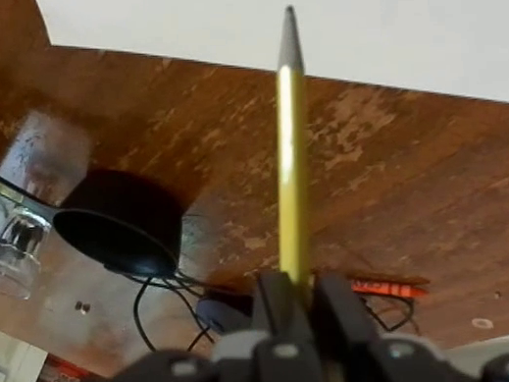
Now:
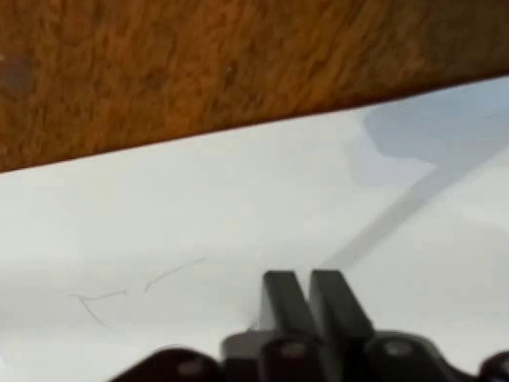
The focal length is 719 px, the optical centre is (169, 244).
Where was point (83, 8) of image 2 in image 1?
out of view
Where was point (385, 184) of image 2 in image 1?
out of view
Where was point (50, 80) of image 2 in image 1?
out of view
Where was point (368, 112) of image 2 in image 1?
out of view
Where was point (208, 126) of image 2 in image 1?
out of view
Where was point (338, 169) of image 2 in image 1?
out of view
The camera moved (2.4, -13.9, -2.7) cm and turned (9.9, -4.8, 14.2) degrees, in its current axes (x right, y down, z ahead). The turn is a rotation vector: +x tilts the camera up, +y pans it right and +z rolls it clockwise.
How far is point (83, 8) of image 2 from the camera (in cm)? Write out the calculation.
In image 1: out of view, so can't triangulate
Depth ≈ 16.5 cm
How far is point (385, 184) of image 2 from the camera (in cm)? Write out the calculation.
In image 1: out of view, so can't triangulate
Depth ≈ 20.0 cm
